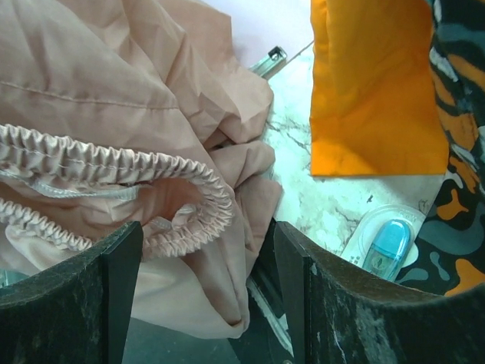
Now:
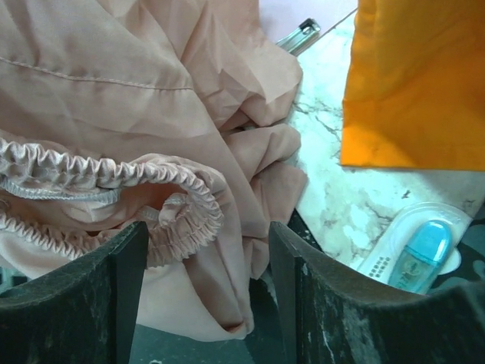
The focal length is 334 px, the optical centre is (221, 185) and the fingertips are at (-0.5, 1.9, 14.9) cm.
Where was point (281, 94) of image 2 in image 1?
[255, 113]
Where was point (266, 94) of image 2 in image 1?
[241, 114]
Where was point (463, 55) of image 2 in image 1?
[406, 76]
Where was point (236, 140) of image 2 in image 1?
[217, 156]
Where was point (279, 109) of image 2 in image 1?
[254, 127]
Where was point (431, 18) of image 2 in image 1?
[374, 47]
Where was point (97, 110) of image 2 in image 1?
[97, 128]
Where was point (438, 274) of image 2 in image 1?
[401, 267]
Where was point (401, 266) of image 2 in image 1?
[369, 262]
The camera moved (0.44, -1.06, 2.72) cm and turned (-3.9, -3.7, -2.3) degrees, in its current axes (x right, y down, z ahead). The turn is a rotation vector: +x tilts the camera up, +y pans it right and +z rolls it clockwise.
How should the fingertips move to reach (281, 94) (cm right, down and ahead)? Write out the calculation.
Same point in image 1: (255, 113)
Lens distortion: small
Without the rotation = (255, 113) rotated by (3.9, 3.7, 2.3) degrees = (281, 90)
Shift in y = 90 - 94 = -4 px, too small to triangulate
Depth ≈ 36.4 cm
Right of the camera = (x - centre x) · depth / focal length = (281 - 221) · 36.4 / 334 = 6.5 cm
Down from the camera = (y - centre y) · depth / focal length = (94 - 185) · 36.4 / 334 = -9.9 cm
Offset = (right, down, depth) - fingertips = (6.5, -9.9, 36.4) - (-0.5, 1.9, 14.9) = (7.0, -11.8, 21.5) cm
Is that point where the fingertips would close? no
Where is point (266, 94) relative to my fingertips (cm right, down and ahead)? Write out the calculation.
Same point in image 1: (241, 114)
Lens distortion: small
Without the rotation = (241, 114) rotated by (3.9, 3.7, 2.3) degrees = (267, 91)
Shift in y = 91 - 94 = -3 px, too small to triangulate
Depth ≈ 35.8 cm
Right of the camera = (x - centre x) · depth / focal length = (266 - 221) · 35.8 / 334 = 4.8 cm
Down from the camera = (y - centre y) · depth / focal length = (94 - 185) · 35.8 / 334 = -9.8 cm
Offset = (right, down, depth) - fingertips = (4.8, -9.8, 35.8) - (-0.5, 1.9, 14.9) = (5.3, -11.7, 20.9) cm
Is that point where the fingertips would close? no
